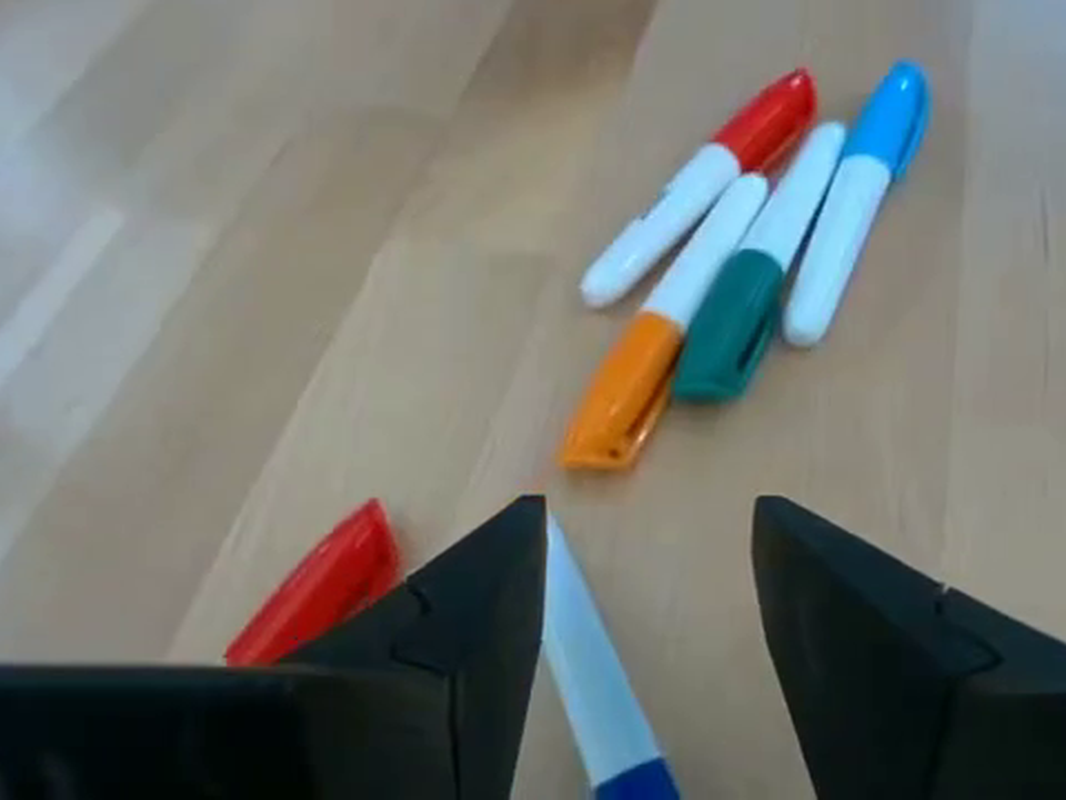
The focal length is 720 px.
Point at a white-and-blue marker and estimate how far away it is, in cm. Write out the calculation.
Position in the image: (594, 665)
Edges: (557, 683), (618, 655)
Size in the image = sqrt((618 - 557)^2 + (683 - 655)^2) = 67 px
Real size ≈ 1.1 cm
Depth = focal length * real size / size in the image = 720 * 1.1 / 67 = 11.8 cm
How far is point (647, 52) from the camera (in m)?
0.219
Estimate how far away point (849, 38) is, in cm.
21.1
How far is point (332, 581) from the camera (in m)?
0.134
